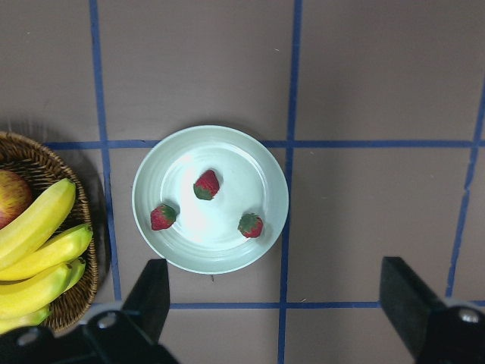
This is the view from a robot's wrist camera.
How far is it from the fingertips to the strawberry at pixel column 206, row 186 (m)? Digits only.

0.284

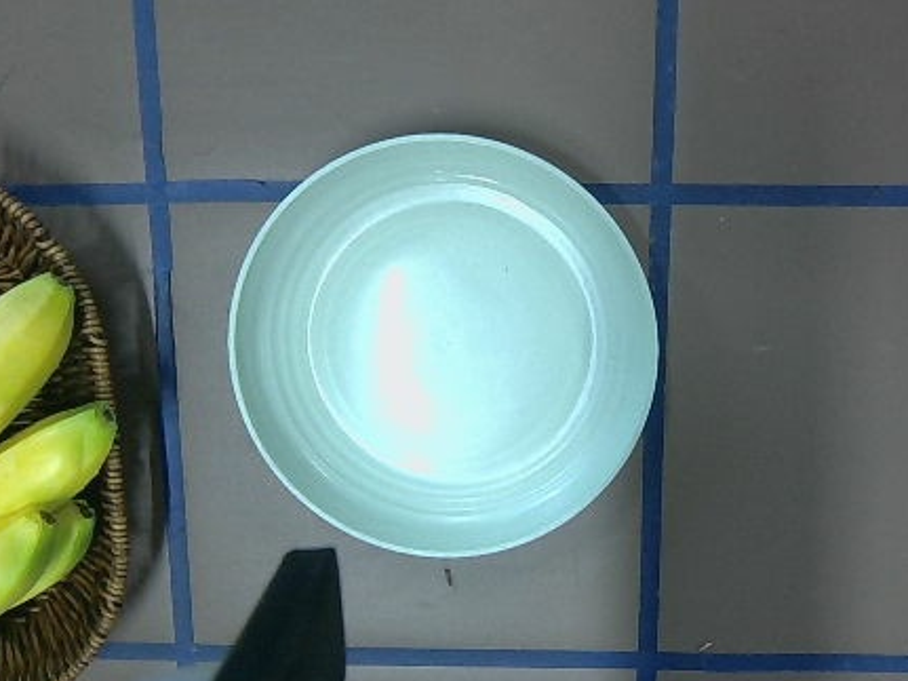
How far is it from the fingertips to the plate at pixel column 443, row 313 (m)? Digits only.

0.318

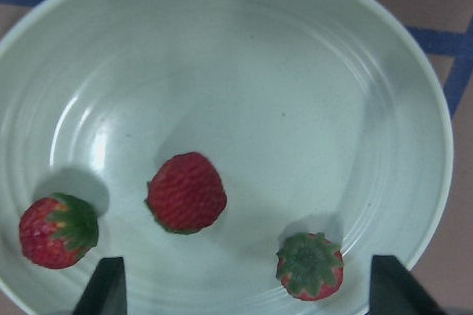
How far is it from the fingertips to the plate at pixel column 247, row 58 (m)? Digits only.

0.079

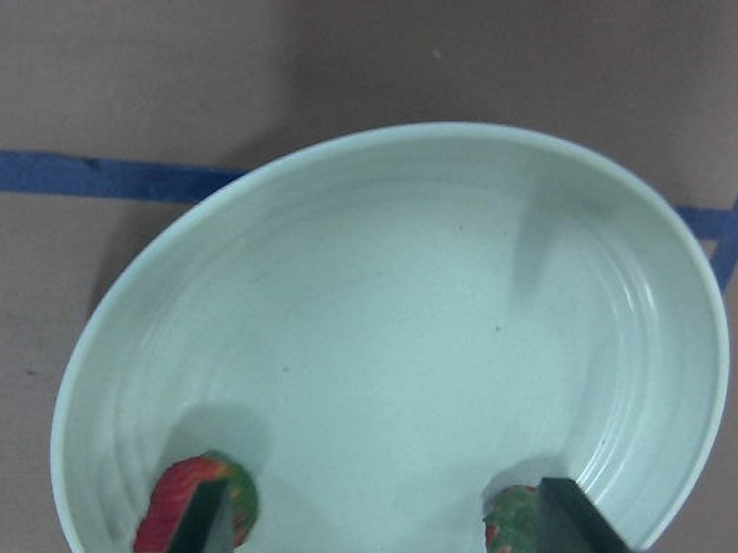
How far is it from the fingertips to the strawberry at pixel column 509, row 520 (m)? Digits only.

0.079

